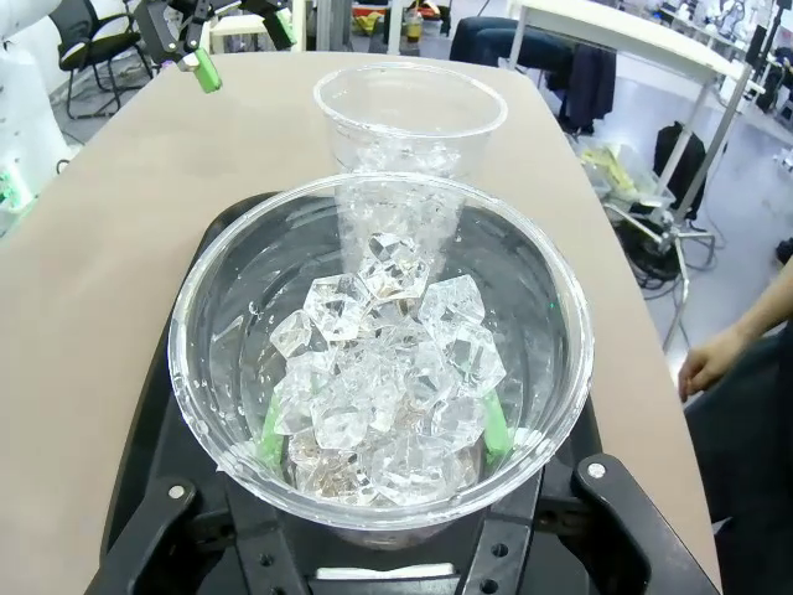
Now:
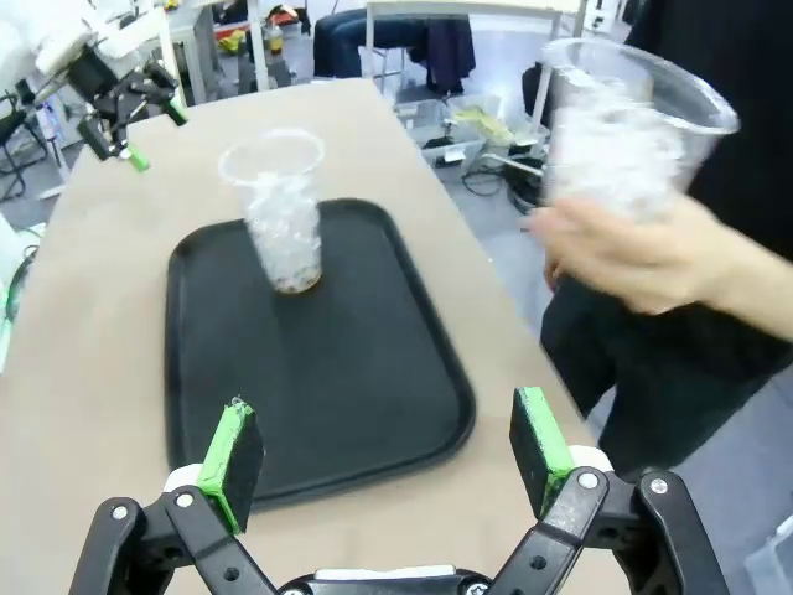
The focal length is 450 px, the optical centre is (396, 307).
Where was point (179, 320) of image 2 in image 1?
hidden
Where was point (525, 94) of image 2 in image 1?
[658, 152]
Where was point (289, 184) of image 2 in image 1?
[426, 146]
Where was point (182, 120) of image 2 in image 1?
[286, 43]
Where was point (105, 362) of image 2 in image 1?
[75, 346]
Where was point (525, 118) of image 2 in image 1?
[652, 177]
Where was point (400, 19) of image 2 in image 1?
[547, 40]
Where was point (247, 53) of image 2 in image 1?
[381, 34]
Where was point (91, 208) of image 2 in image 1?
[145, 132]
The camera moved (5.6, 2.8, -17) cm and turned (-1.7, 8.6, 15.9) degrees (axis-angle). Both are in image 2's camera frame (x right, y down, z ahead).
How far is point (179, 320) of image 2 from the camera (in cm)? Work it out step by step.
In image 1: hidden, so can't triangulate
Depth ≈ 42.2 cm
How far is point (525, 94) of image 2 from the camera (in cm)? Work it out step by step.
In image 1: (658, 152)
Lens distortion: too large to triangulate
Depth ≈ 237.3 cm
